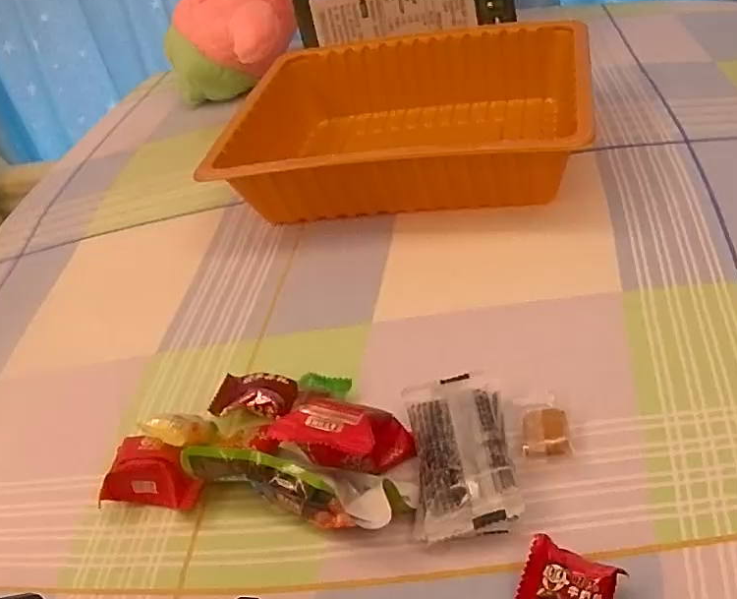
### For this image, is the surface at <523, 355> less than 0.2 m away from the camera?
No.

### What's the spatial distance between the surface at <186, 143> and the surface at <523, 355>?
Just about 484 mm.

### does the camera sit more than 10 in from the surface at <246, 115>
Yes.

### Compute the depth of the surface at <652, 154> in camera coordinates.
515 mm.

